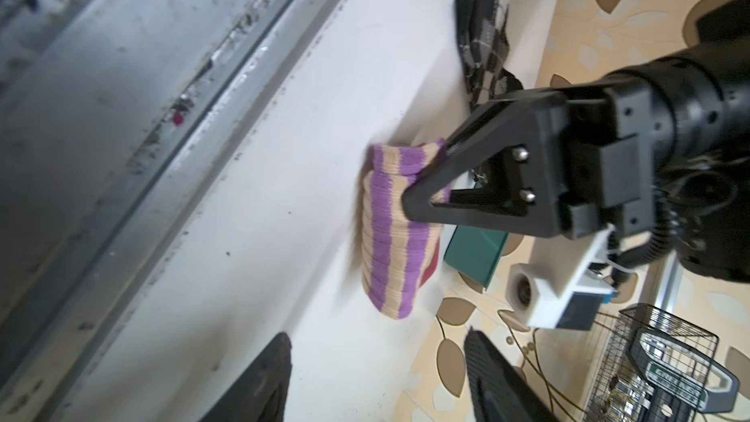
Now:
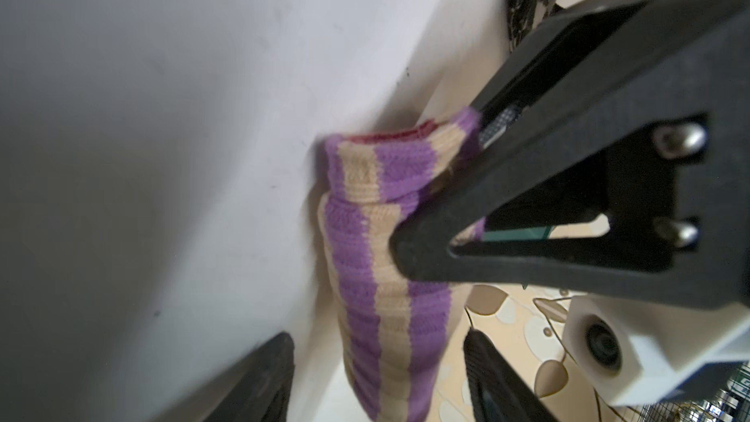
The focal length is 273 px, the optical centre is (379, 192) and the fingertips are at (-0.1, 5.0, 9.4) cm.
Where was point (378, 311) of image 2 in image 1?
[391, 234]
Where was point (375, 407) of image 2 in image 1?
[381, 299]
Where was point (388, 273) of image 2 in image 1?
[398, 214]
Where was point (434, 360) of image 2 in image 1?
[418, 268]
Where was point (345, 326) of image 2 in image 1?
[369, 250]
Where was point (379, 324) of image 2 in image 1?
[391, 243]
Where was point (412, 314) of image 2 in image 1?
[409, 238]
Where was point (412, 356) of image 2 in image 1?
[407, 262]
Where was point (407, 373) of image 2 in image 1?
[403, 273]
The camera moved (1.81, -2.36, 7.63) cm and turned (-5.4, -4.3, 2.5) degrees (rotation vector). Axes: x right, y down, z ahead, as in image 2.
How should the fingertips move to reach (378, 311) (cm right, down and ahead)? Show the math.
Match in image 1: (391, 234)
Lens distortion: small
Corrected for the turn = (391, 234) rotated by (5.4, 4.3, -2.5) degrees = (413, 207)
Disparity in y = 207 - 311 = -104 px
Pixels from centre = 207 - 192 = 15 px
Depth = (focal length * move down - pixels from centre * move ahead) / disparity = (273 * (-2.36) - 15 * 7.63) / (-104) = (-644.28 - 114.45) / (-104) = -758.73 / (-104) = 7.3 cm
Right of the camera ≈ 0.0 cm
Down from the camera ≈ 3.0 cm
Offset = (right, down, depth) - fingertips = (0.0, 3.0, 7.3) - (-0.1, 5.0, 9.4) = (0.1, -2.0, -2.1) cm
Between the fingers? no
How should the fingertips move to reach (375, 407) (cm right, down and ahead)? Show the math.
Match in image 1: (381, 299)
Lens distortion: small
Corrected for the turn = (381, 299) rotated by (5.4, 4.3, -2.5) degrees = (405, 270)
Disparity in y = 270 - 407 = -137 px
Pixels from centre = 270 - 192 = 78 px
Depth = (focal length * move down - pixels from centre * move ahead) / disparity = (273 * (-2.36) - 78 * 7.63) / (-137) = (-644.28 - 595.14) / (-137) = -1239.42 / (-137) = 9.0 cm
Right of the camera ≈ -0.2 cm
Down from the camera ≈ 6.7 cm
Offset = (right, down, depth) - fingertips = (-0.2, 6.7, 9.0) - (-0.1, 5.0, 9.4) = (-0.1, 1.7, -0.4) cm
Between the fingers? maybe
